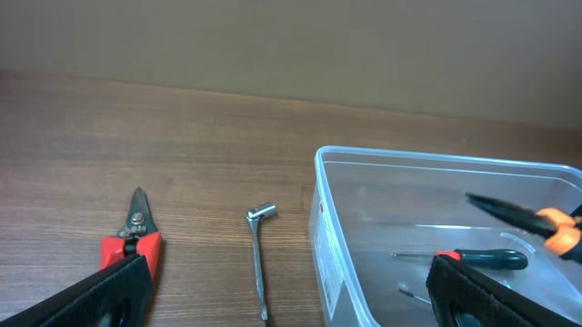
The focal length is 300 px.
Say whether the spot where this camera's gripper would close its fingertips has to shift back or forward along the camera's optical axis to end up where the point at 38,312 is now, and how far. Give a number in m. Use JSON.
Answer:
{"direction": "back", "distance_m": 0.036}

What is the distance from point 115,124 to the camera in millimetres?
444

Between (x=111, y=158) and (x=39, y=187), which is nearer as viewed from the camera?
(x=39, y=187)

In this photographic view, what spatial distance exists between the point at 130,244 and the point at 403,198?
0.283 m

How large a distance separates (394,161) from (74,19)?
576mm

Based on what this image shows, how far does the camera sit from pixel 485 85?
635mm

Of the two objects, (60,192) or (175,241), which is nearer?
(175,241)

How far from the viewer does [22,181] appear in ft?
1.066

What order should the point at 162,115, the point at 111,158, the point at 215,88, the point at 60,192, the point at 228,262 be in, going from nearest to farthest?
1. the point at 228,262
2. the point at 60,192
3. the point at 111,158
4. the point at 162,115
5. the point at 215,88

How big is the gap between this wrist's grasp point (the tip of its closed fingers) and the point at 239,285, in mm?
189

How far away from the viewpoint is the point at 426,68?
0.602 meters

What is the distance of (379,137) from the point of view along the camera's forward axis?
538 millimetres

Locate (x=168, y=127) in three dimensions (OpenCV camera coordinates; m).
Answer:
(-0.192, -0.058, 0.459)

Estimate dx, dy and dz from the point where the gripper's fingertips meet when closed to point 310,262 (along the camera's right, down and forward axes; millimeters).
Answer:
(20, 65, 199)

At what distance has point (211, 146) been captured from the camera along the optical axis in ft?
1.427

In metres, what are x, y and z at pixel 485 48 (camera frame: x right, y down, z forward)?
(0.387, -0.233, 0.584)

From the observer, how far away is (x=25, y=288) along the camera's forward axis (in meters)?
0.233

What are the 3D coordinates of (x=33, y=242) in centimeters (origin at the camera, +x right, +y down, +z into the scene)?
(-23.5, 7.1, 26.6)

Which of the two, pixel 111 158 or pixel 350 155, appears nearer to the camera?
pixel 350 155

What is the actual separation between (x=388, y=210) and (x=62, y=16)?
61.1 centimetres

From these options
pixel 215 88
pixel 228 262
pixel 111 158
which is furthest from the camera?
pixel 215 88

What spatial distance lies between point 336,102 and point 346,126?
10.2cm

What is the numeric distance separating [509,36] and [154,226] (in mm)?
706

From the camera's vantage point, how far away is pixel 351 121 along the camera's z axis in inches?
22.73

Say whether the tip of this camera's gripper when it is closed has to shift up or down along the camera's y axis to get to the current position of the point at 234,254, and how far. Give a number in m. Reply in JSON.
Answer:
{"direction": "down", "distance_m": 0.055}

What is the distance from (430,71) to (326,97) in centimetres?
21.9

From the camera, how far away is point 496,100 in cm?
65.9
